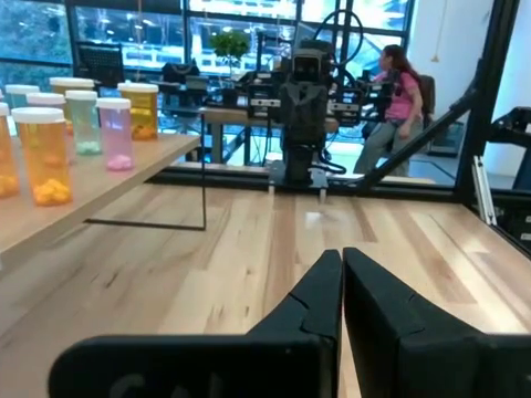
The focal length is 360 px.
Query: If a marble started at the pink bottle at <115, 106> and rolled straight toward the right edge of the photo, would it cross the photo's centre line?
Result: Yes.
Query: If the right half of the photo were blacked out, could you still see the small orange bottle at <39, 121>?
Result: Yes.
